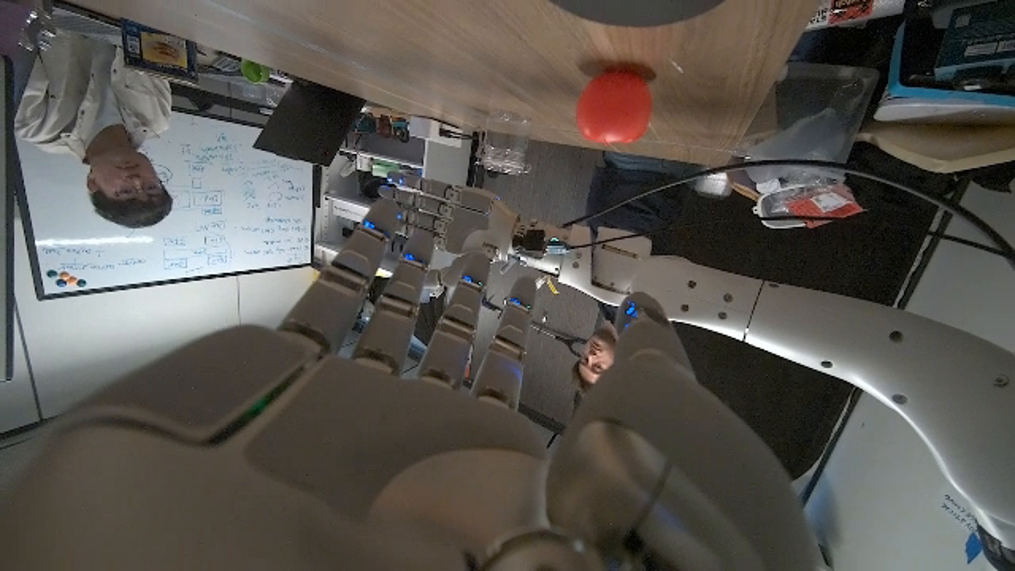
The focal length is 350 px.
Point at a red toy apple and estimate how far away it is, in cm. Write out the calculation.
Location: (612, 103)
Edge pixels: (576, 107), (652, 107)
Size in pixels = 652 - 576 = 76 px
Physical size ≈ 6.1 cm
Distance from the camera = focal length · physical size / size in pixels = 350 · 6.1 / 76 = 28.1 cm
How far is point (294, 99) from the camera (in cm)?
93.5
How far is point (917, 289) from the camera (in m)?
1.53
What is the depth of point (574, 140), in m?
0.79
